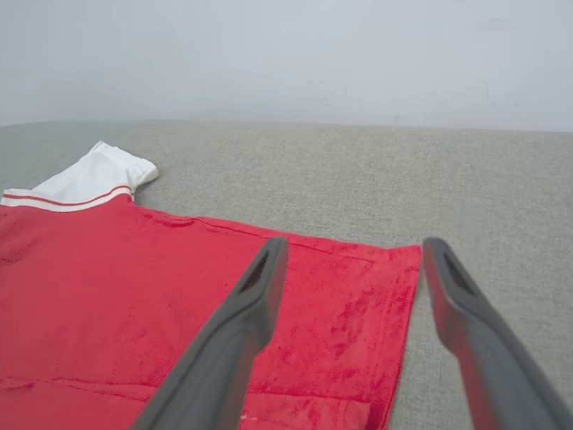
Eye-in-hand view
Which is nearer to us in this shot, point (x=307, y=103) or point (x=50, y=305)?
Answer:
point (x=50, y=305)
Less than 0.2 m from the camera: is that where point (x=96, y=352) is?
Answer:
no
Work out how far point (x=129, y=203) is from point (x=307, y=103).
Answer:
0.378 m
